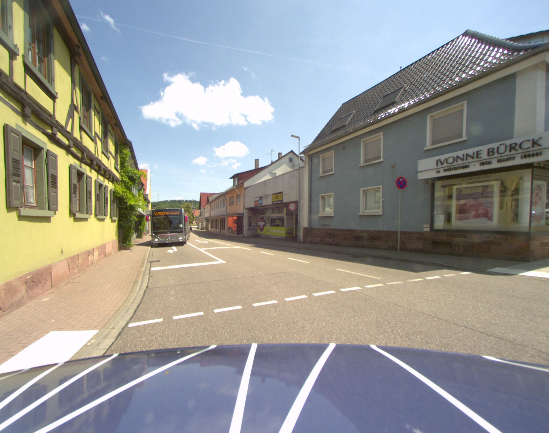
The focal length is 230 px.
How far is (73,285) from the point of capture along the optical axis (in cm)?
575

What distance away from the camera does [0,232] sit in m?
3.40

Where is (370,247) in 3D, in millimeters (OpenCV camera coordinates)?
(5019, 1693, 12643)

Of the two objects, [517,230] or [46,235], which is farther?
[517,230]

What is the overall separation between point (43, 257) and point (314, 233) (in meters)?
14.3

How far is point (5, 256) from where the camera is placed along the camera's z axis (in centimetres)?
352

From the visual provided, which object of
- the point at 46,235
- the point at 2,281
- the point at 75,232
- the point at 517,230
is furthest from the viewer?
the point at 517,230

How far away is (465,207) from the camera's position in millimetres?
9771

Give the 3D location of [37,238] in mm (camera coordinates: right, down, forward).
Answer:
(-5143, 461, 4549)

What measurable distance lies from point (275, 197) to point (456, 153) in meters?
13.9

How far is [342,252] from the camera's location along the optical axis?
12.5m

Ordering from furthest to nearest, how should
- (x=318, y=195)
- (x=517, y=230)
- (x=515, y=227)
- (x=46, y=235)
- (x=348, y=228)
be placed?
1. (x=318, y=195)
2. (x=348, y=228)
3. (x=515, y=227)
4. (x=517, y=230)
5. (x=46, y=235)

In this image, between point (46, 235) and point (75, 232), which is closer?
point (46, 235)

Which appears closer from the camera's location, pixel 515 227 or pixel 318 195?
pixel 515 227

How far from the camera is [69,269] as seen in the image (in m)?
5.98

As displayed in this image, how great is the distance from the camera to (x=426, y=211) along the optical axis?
1043 cm

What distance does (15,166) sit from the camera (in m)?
3.83

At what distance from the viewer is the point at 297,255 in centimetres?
1204

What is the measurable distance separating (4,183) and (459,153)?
42.8 ft

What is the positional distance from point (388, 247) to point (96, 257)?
43.1ft

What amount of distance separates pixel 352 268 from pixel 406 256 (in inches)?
129

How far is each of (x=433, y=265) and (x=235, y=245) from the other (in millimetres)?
14018

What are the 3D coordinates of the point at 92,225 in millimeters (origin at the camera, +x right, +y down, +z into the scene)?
(-7048, 333, 8314)
